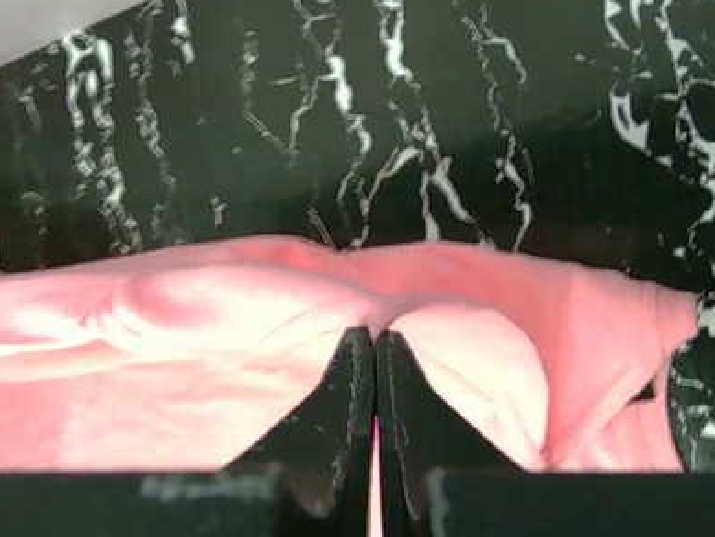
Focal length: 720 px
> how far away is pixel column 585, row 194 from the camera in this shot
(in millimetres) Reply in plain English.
Along the camera's viewing axis, pixel column 585, row 194 is 309 mm out.
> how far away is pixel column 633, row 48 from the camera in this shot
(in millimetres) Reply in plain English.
Along the camera's viewing axis, pixel column 633, row 48 is 294 mm out.
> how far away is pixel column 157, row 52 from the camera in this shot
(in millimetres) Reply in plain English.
Along the camera's viewing axis, pixel column 157, row 52 is 422 mm out.
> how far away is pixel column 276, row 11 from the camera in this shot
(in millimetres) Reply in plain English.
Along the camera's viewing axis, pixel column 276, row 11 is 379 mm out.
